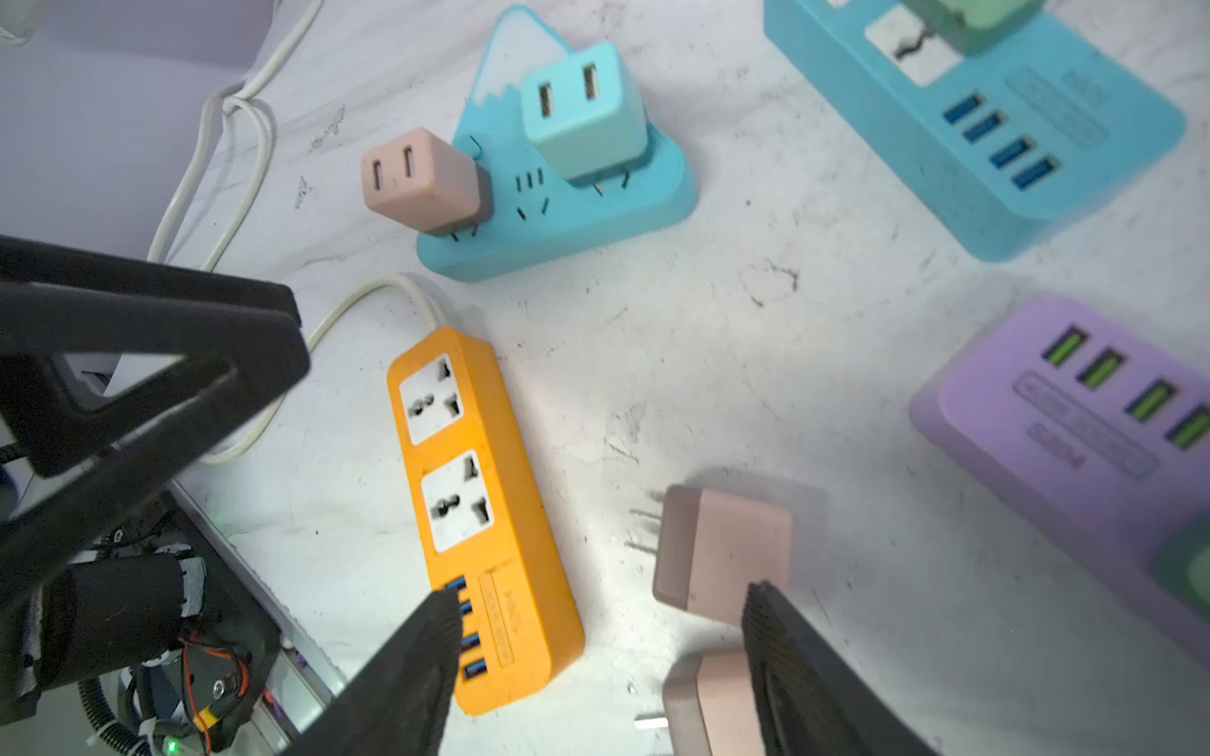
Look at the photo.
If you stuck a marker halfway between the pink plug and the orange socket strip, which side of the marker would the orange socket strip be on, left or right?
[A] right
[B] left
[B] left
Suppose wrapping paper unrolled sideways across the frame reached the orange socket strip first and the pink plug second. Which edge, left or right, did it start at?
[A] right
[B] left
[B] left
